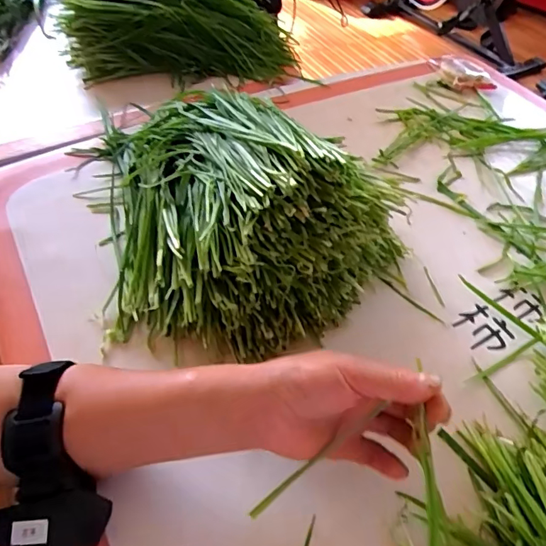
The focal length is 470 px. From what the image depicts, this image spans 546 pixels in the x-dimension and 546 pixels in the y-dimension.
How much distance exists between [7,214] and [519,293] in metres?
0.519

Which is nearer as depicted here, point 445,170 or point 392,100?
point 445,170

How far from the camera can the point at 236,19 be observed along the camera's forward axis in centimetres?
71.1

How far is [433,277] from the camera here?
46.7 centimetres

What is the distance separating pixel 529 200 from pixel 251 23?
490 millimetres

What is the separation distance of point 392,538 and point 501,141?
1.682ft

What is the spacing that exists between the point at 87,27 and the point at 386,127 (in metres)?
0.430

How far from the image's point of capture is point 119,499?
33.0 cm

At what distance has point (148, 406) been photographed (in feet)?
1.028

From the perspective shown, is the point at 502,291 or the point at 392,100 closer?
the point at 502,291

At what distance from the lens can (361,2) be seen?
2475 millimetres

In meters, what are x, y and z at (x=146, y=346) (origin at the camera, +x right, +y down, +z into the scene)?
(-0.106, 0.061, 0.419)

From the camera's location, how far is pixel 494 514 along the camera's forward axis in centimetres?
32.7

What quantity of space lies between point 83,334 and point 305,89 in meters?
0.460

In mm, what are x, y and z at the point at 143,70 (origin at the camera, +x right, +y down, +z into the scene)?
(-185, -292, 677)

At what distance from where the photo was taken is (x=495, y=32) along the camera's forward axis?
7.420 feet

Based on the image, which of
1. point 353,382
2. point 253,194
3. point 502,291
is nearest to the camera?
point 353,382

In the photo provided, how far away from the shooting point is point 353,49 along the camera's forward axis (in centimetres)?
221.3

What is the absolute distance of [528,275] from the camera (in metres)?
0.462

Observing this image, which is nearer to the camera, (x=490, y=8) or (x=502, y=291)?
(x=502, y=291)

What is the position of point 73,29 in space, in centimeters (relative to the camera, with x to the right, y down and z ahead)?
(-27.1, -33.4, 64.8)

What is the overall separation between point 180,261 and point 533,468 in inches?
11.59

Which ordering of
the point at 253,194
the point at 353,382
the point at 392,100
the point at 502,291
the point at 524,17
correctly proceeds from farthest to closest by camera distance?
the point at 524,17 → the point at 392,100 → the point at 502,291 → the point at 253,194 → the point at 353,382
